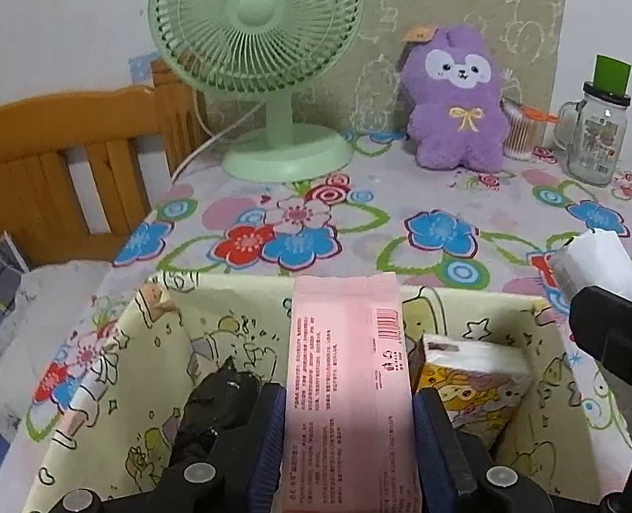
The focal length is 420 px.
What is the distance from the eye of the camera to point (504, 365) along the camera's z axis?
0.161m

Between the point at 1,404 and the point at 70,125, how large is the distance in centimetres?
47.3

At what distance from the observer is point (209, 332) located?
0.682 feet

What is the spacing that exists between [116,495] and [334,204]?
0.359m

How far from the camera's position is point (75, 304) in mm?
447

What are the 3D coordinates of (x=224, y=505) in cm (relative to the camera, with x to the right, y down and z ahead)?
(-1.9, 4.8, 6.9)

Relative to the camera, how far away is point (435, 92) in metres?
0.488

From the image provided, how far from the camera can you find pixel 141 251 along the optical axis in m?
0.392

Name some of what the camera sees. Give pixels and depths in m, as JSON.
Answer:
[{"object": "green desk fan", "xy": [254, 19], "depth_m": 0.340}, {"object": "printed tissue pack", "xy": [477, 377], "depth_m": 0.159}, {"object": "open yellow cartoon-print fabric box", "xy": [139, 425], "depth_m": 0.167}, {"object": "purple plush toy", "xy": [452, 108], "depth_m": 0.480}, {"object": "green lid", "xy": [612, 75], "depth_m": 0.408}, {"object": "flat pink packet", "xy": [346, 357], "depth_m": 0.127}]

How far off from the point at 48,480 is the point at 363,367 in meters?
0.120

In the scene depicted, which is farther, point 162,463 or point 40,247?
point 40,247

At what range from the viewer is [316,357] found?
12.8cm

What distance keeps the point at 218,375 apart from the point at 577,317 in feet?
0.537

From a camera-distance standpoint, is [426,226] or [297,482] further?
[426,226]

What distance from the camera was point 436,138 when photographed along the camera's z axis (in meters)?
0.493

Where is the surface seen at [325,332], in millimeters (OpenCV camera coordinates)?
(3, 25, 134)

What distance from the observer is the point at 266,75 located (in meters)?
0.396
